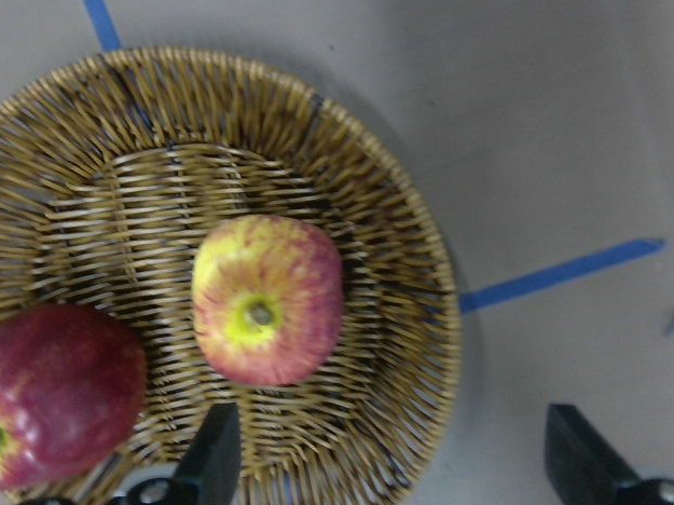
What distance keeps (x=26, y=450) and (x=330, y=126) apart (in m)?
0.18

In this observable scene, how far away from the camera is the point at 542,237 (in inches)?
9.82

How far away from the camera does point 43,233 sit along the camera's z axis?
249 millimetres

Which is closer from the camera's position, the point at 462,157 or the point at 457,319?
the point at 457,319

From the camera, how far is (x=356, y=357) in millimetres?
259

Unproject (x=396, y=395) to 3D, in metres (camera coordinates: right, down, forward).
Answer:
(0.029, 0.070, 0.245)

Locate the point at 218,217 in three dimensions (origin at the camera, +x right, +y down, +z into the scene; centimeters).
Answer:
(-5.9, -1.7, 24.9)

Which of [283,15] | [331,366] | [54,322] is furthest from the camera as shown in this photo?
[331,366]

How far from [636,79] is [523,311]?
4.88 inches

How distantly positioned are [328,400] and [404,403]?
0.141 ft

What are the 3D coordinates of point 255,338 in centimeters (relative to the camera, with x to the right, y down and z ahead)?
(-3.1, 3.3, 19.0)

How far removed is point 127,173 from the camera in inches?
9.66

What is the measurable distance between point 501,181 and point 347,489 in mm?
171

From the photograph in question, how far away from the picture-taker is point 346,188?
235 millimetres

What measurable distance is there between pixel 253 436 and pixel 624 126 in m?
0.24

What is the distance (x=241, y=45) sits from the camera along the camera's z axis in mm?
241

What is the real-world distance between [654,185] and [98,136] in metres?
0.27

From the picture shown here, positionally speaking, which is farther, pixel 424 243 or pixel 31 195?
pixel 31 195

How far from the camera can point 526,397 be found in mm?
264

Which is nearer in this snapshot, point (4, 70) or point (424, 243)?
point (424, 243)

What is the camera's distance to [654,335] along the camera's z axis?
0.837ft

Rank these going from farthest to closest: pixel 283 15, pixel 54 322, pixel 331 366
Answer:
pixel 331 366 → pixel 283 15 → pixel 54 322

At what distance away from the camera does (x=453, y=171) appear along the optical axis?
0.25 metres
